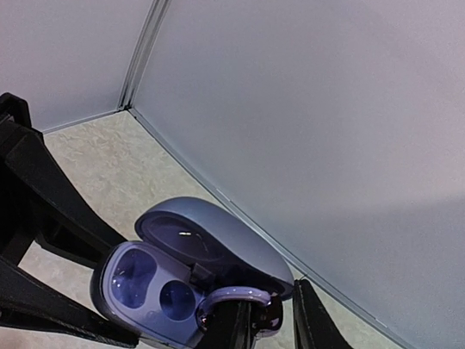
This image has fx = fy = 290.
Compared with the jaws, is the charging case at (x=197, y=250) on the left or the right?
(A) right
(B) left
(B) left
